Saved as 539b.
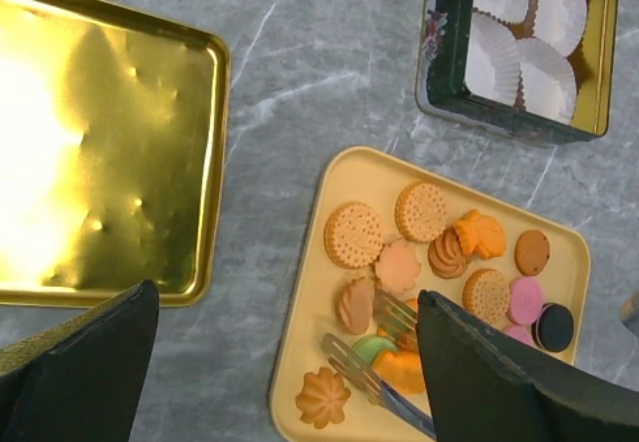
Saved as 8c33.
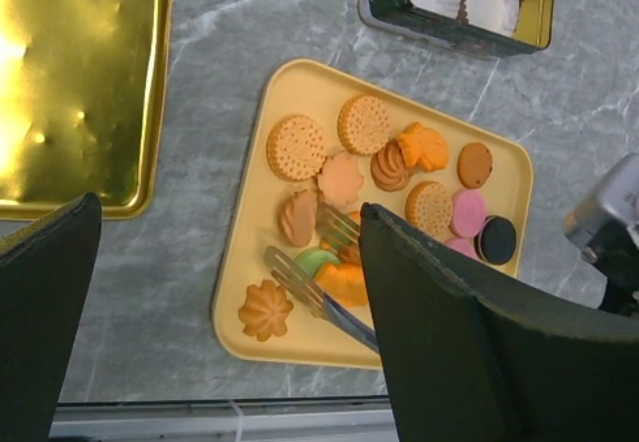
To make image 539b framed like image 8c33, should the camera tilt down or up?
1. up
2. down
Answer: 2. down
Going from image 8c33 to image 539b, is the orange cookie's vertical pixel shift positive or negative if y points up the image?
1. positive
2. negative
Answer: 2. negative
